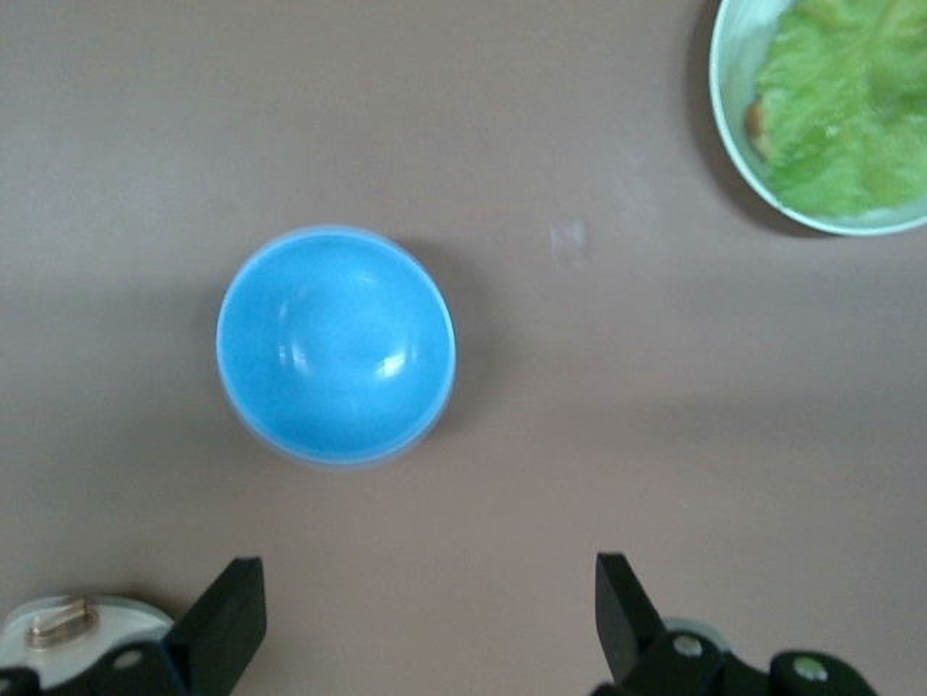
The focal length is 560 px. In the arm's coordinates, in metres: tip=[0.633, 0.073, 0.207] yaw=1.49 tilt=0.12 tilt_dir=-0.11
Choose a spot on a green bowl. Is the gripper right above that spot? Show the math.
Green bowl: pixel (745, 22)
Where the gripper would land: (453, 382)
Error right in the image ≈ 0.172 m
Error up in the image ≈ 0.211 m
Image right, in the arm's axes = (cos(yaw), sin(yaw)) = (cos(1.49), sin(1.49)) = (0.081, 0.997)
Image up, in the arm's axes = (-sin(yaw), cos(yaw)) = (-0.997, 0.081)
Move = error right × image right + error up × image up = 0.172 × (0.081, 0.997) + 0.211 × (-0.997, 0.081) = (-0.196, 0.189) m
New position = tip + move = (0.633, 0.073) + (-0.196, 0.189) = (0.437, 0.262) m
Length of the move = √((-0.196)² + 0.189²) = 0.272 m
Lined up (within 0.02 m)? 0.272 ≥ 0.02, so no
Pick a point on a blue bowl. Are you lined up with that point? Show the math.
Blue bowl: pixel (336, 348)
Where the gripper would land: (453, 382)
Error right in the image ≈ -0.075 m
Error up in the image ≈ 0.025 m
Image right, in the arm's axes = (cos(yaw), sin(yaw)) = (cos(1.49), sin(1.49)) = (0.081, 0.997)
Image up, in the arm's axes = (-sin(yaw), cos(yaw)) = (-0.997, 0.081)
Move = error right × image right + error up × image up = -0.075 × (0.081, 0.997) + 0.025 × (-0.997, 0.081) = (-0.031, -0.073) m
New position = tip + move = (0.633, 0.073) + (-0.031, -0.073) = (0.602, 0.000) m
Length of the move = √((-0.031)² + (-0.073)²) = 0.079 m
Lined up (within 0.02 m)? 0.079 ≥ 0.02, so no
